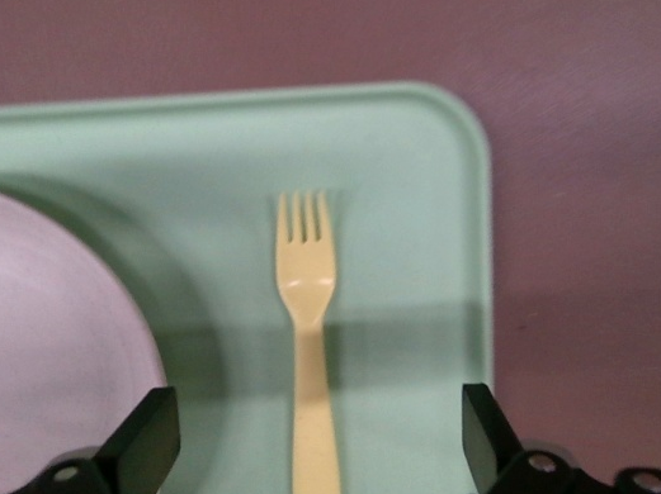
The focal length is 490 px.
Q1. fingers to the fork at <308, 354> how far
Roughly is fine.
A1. 6 cm

